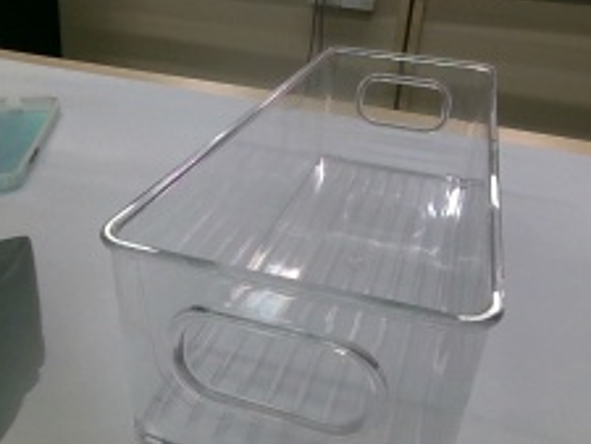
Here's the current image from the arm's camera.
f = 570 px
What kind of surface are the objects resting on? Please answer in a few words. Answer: A pale grey tabletop
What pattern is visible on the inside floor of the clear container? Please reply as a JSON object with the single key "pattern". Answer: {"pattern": "parallel ridges"}
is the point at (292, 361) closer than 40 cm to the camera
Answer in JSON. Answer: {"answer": true}
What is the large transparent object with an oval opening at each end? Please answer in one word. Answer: Bin
